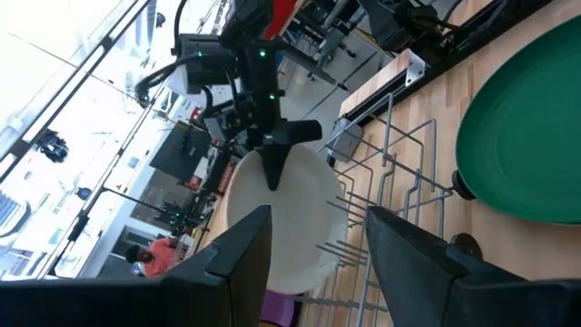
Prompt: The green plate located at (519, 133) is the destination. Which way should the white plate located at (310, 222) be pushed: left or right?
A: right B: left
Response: A: right

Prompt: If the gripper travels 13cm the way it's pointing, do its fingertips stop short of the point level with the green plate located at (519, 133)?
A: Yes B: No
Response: A: Yes

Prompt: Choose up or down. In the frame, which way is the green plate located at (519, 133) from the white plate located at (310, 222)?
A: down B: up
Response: B: up

